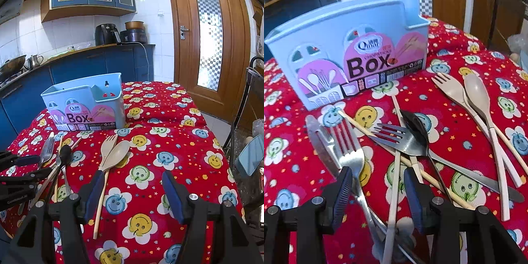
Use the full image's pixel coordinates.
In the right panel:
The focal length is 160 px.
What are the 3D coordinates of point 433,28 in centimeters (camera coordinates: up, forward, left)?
(25.1, 31.2, -9.9)

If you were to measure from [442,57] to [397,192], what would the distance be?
241 millimetres

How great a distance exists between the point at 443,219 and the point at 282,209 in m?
0.145

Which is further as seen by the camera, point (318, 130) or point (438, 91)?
point (438, 91)

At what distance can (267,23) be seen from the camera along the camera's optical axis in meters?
0.408

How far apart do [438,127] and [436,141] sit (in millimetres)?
17

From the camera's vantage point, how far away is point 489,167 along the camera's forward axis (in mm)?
125

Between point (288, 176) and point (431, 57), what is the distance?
11.27 inches

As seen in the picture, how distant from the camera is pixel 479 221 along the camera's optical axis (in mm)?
61

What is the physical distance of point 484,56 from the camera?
228 millimetres

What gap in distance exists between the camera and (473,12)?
91.4 centimetres

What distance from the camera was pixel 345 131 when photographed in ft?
0.512

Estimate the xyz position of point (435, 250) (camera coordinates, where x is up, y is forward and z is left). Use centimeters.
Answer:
(-4.7, 4.7, -1.7)

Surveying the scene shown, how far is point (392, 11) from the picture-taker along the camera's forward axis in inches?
4.85

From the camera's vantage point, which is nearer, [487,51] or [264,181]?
[264,181]

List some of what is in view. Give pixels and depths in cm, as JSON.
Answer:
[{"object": "light blue utensil box", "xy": [347, 56], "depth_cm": 14.3}, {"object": "dark spoon", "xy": [414, 123], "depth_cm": 13.9}, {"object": "knife", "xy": [320, 144], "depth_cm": 14.3}]

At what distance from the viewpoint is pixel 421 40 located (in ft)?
0.564
